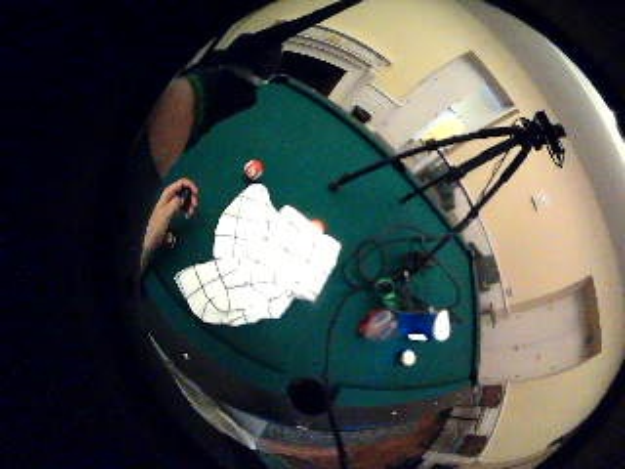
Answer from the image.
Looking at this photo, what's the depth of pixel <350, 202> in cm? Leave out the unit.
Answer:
59.9
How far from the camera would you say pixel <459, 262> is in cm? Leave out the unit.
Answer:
109.0
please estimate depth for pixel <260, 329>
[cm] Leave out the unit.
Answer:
26.4
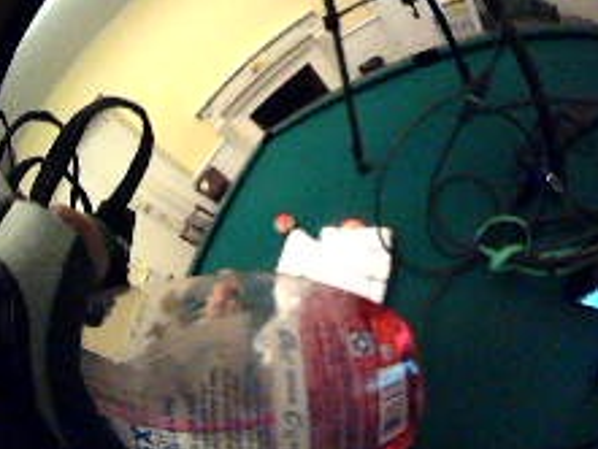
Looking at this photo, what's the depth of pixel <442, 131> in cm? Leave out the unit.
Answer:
42.8
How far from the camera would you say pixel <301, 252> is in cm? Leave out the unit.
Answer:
53.8
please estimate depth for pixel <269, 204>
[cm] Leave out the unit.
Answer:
86.3
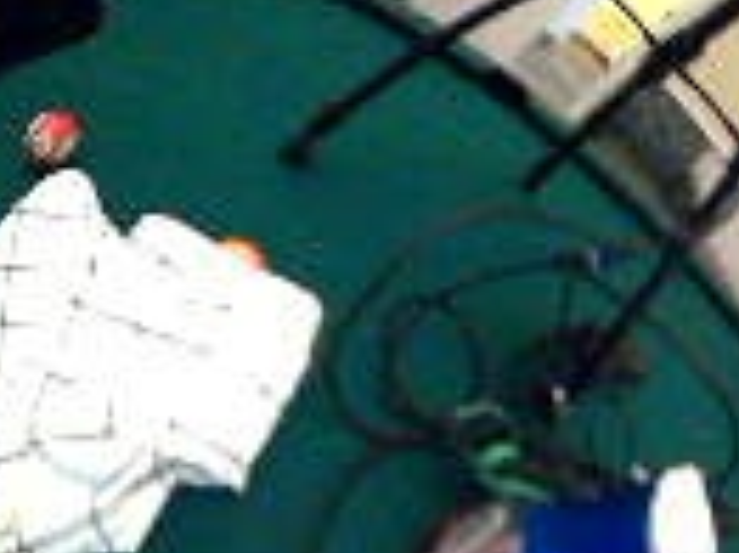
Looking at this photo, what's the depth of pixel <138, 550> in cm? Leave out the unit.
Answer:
26.9
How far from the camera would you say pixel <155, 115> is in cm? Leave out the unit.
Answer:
52.2
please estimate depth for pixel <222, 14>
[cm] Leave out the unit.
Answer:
71.8
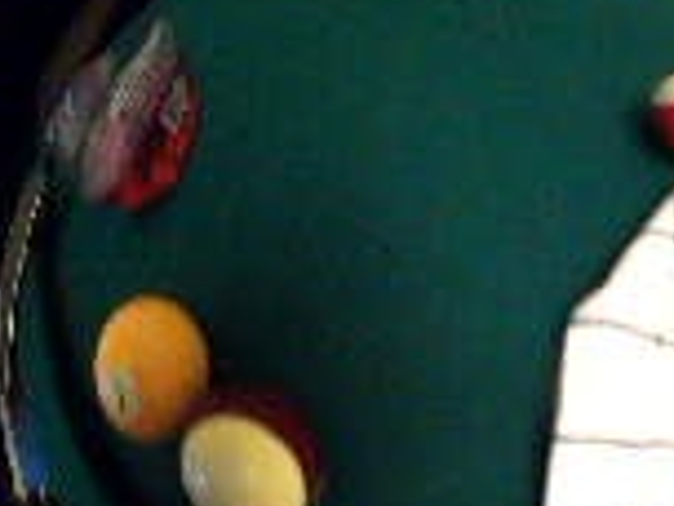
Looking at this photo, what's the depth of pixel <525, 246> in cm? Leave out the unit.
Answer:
17.6
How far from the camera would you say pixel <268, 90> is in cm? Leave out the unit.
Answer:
26.1
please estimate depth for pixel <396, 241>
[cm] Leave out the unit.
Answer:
19.4
